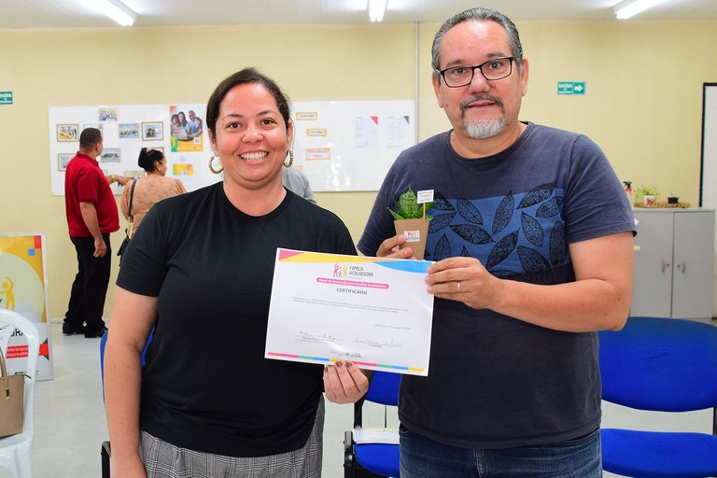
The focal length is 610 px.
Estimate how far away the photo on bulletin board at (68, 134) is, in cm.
636.3
